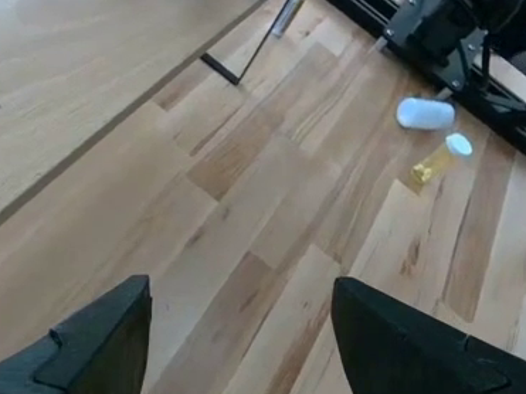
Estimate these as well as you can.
- Should the white cap near (458, 145) go left or right, in this view, to end up in line with the gripper?
- left
- Is a 20 cm forward movement of the gripper going to overshoot the white cap near (458, 145) with the fingertips?
- no
